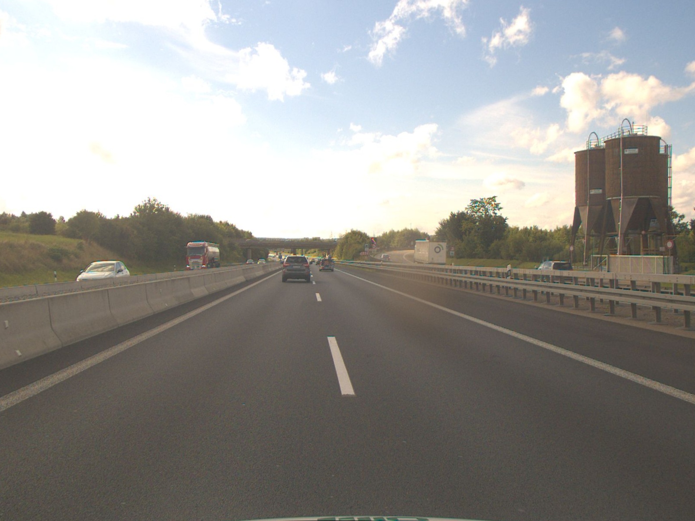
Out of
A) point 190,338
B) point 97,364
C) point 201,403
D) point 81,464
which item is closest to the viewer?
point 81,464

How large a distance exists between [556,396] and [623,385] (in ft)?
4.22

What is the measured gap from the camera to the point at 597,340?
13.7 m

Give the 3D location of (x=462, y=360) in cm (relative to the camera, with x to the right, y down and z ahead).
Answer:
(175, 145, 1074)

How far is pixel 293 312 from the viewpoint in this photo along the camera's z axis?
779 inches

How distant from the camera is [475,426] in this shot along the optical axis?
6.56 m

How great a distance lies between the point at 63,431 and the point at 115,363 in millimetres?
4109

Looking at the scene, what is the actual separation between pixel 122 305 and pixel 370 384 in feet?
29.8

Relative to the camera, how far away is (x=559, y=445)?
5944mm

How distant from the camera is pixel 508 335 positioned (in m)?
14.4

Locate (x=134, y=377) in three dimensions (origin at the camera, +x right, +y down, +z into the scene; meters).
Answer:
(-2.70, 1.42, 8.85)

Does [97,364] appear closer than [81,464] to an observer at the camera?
No

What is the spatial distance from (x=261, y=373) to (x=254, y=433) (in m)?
3.42

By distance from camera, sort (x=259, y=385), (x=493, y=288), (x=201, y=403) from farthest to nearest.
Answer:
(x=493, y=288) > (x=259, y=385) > (x=201, y=403)

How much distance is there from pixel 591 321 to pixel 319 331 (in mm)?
7198

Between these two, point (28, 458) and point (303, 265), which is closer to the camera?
point (28, 458)

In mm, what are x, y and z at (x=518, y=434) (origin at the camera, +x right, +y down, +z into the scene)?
(1502, 1459, 6181)

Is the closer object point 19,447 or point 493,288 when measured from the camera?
point 19,447

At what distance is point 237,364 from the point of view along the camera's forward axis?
33.0 feet

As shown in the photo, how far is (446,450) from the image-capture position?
5.66 m

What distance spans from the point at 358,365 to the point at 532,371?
7.95ft

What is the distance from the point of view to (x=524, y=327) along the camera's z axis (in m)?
16.0

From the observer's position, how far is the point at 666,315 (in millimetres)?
19943
